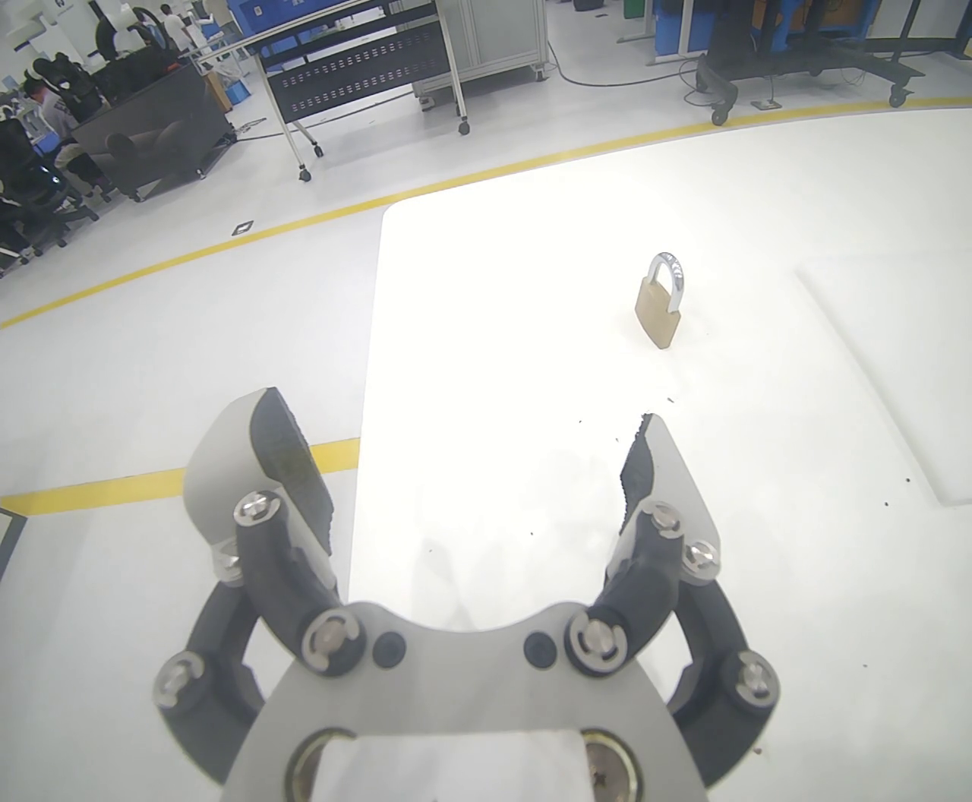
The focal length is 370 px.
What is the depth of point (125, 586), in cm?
103.2
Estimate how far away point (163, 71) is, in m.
2.607
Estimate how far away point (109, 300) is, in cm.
207.8
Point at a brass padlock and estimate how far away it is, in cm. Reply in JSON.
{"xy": [659, 311], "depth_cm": 25.6}
